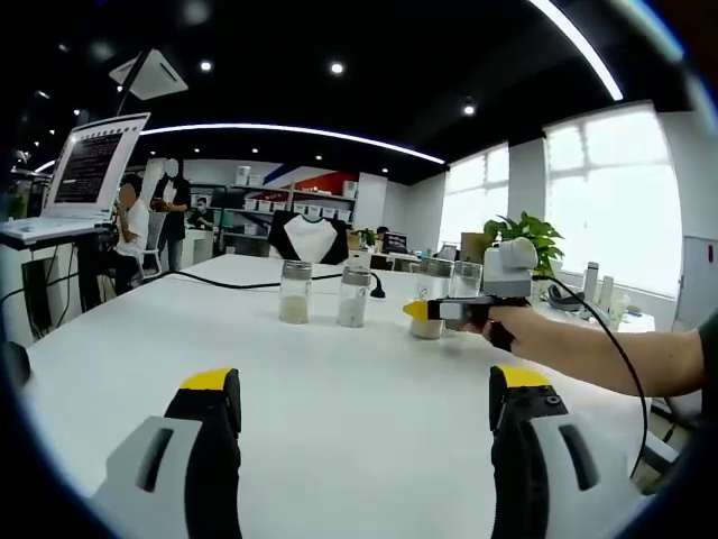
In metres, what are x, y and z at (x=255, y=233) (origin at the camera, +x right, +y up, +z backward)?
(-2.326, 0.719, -4.482)

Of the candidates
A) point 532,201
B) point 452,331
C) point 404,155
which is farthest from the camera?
point 404,155

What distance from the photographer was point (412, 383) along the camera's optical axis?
8.45 inches

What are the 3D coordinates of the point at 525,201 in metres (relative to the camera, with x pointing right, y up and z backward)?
(1.966, 0.818, -2.359)

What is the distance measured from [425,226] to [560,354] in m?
4.876

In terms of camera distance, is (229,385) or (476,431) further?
(476,431)

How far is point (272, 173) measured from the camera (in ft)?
15.960

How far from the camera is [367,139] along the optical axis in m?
3.414

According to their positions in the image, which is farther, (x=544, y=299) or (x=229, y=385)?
(x=544, y=299)

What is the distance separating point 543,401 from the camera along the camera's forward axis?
0.064 meters

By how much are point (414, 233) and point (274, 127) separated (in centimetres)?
365.9

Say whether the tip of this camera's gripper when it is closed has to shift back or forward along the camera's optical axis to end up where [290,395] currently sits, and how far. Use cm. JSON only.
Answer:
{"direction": "forward", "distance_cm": 4.2}

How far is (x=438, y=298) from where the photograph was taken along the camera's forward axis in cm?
33.3

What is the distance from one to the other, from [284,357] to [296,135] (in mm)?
4908

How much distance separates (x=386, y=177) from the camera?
209.64 inches

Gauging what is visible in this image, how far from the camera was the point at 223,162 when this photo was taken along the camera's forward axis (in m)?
4.392

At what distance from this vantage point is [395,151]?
448.2cm

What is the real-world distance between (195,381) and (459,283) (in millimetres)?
394

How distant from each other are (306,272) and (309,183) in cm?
526.4

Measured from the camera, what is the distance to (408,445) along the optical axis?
0.419 ft

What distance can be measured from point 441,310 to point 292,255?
104.8 cm

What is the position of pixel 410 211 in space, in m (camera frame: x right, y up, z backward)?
(1.035, 1.345, -5.502)

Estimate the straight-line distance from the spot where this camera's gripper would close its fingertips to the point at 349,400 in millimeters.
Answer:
81

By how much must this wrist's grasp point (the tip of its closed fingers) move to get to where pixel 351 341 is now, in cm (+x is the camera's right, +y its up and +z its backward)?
(-1.8, -4.8, -17.7)

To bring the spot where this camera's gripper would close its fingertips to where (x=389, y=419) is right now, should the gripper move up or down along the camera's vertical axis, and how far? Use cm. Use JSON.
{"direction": "down", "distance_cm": 6.8}

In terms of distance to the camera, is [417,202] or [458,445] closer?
[458,445]

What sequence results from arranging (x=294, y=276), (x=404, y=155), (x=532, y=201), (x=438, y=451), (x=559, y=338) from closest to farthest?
(x=438, y=451), (x=559, y=338), (x=294, y=276), (x=532, y=201), (x=404, y=155)
